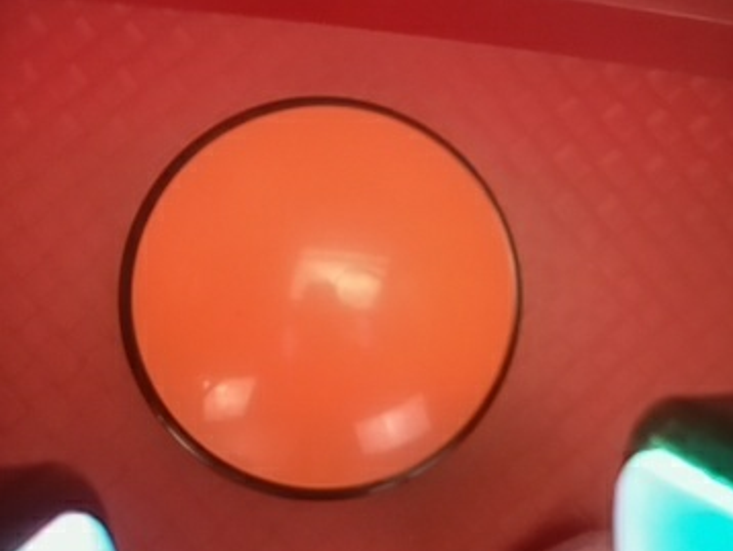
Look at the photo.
Prompt: Planning a pinch grasp: is the orange button at <320, 295> narrower than the 51 mm finger gap?
[a] Yes [b] No
Response: b

Prompt: What's the range from the camera to the orange button at <320, 295>?
[a] 184 mm [b] 275 mm [c] 123 mm [d] 82 mm
Response: c

